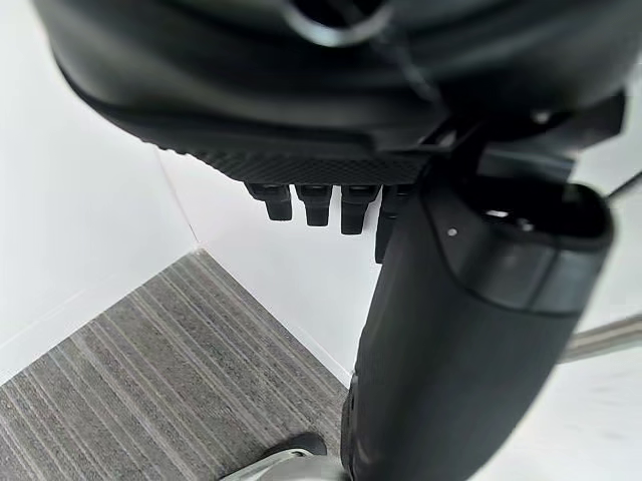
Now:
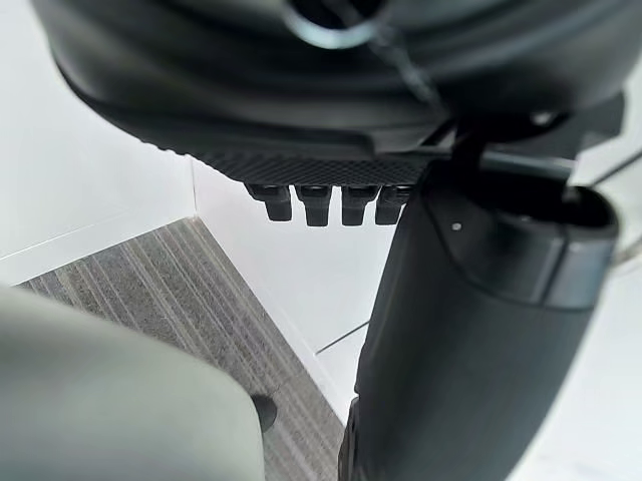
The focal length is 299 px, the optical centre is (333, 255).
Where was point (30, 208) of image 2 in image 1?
[21, 284]
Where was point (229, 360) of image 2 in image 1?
[261, 393]
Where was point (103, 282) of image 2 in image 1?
[119, 338]
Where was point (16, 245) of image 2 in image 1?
[21, 322]
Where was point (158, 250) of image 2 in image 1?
[168, 292]
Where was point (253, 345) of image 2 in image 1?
[283, 372]
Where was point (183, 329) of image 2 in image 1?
[207, 370]
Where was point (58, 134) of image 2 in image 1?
[19, 203]
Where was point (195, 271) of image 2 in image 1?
[208, 305]
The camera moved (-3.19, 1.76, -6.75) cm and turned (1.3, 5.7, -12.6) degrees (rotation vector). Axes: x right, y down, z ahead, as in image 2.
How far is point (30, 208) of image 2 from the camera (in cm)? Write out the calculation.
Same point in image 1: (21, 284)
Lens distortion: small
With the camera's turn undone = (21, 284) rotated by (-1.3, -5.7, 12.6) degrees = (-48, 214)
Parallax in x = -48 - 30 = -78 px
Pixels from centre = -48 - 333 = -381 px
Depth = (focal length * move right - pixels from centre * move ahead) / parallax = (299 * (-3.19) - (-381) * (-6.75)) / (-78) = (-953.81 - 2571.75) / (-78) = -3525.56 / (-78) = 45.2 cm
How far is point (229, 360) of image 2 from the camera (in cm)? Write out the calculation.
Same point in image 1: (261, 393)
Lens distortion: small
With the camera's turn undone = (261, 393) rotated by (-1.3, -5.7, 12.6) degrees = (197, 383)
Parallax in x = 197 - 229 = -32 px
Pixels from centre = 197 - 333 = -136 px
Depth = (focal length * move right - pixels from centre * move ahead) / parallax = (299 * (-3.19) - (-136) * (-6.75)) / (-32) = (-953.81 - 918) / (-32) = -1871.81 / (-32) = 58.5 cm
